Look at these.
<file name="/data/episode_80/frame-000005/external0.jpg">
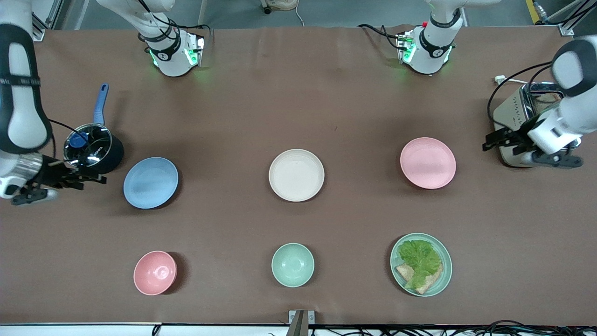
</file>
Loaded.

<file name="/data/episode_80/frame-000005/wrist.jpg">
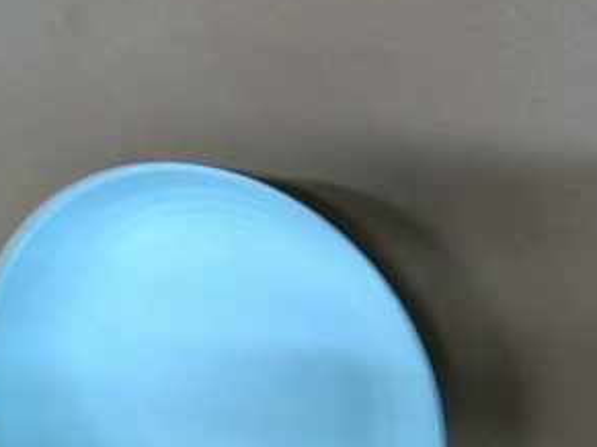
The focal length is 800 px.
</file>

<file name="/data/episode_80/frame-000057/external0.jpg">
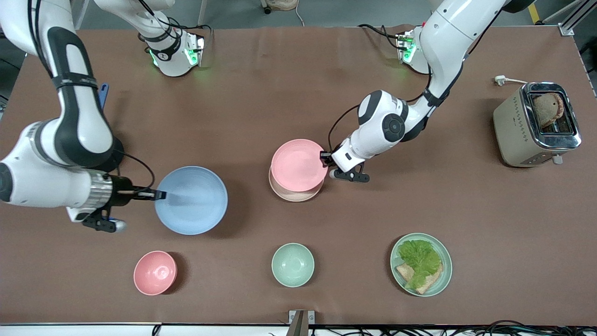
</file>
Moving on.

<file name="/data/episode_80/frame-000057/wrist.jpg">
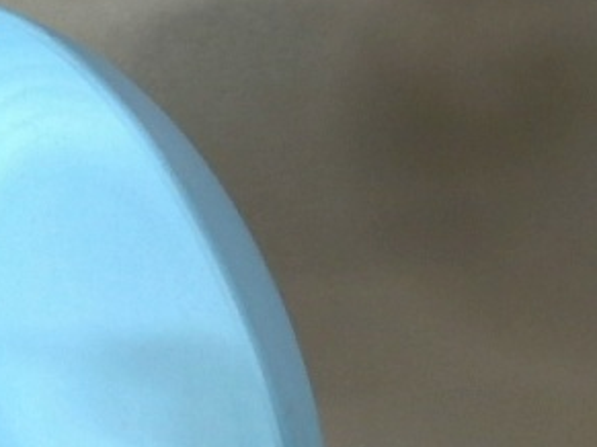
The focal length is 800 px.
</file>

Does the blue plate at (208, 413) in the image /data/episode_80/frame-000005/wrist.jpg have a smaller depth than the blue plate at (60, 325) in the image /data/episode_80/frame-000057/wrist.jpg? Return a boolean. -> False
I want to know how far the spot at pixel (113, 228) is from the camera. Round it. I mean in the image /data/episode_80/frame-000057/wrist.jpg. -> 0.19 metres.
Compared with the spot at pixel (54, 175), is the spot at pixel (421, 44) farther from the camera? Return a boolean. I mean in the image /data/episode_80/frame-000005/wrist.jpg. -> False
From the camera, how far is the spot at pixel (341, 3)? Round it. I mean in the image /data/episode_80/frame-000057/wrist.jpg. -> 0.33 metres.
